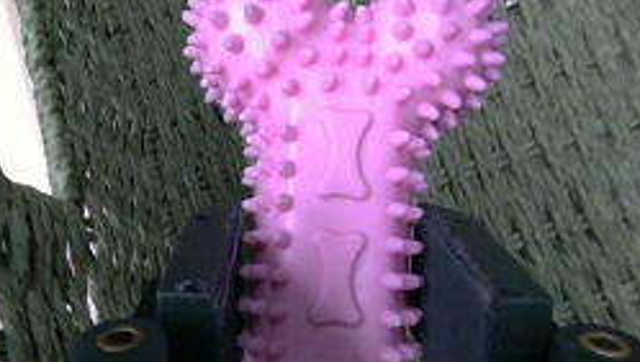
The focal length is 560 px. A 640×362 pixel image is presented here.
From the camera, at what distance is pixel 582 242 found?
0.182 metres

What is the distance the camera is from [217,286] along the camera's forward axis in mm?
70

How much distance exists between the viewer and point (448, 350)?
8.0cm

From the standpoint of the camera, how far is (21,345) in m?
0.077

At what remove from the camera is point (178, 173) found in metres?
0.200

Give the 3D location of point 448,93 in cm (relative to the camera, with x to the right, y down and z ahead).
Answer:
(2.0, -1.4, 9.1)

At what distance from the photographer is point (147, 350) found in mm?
62

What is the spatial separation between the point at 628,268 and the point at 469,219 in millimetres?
114

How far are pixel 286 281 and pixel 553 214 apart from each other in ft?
0.423

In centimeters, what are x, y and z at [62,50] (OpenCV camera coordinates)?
(-7.2, -3.7, 15.1)

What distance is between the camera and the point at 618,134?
18.7 cm

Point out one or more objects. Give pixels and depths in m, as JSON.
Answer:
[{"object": "pink spiky bone toy", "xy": [340, 155], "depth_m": 0.086}]

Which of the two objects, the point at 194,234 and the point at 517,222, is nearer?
the point at 194,234

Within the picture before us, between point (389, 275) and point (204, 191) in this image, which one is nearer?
point (389, 275)

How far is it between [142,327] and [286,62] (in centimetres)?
4.7

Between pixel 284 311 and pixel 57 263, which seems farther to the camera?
pixel 57 263

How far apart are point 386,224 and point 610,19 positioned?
152mm

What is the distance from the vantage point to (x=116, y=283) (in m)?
0.126
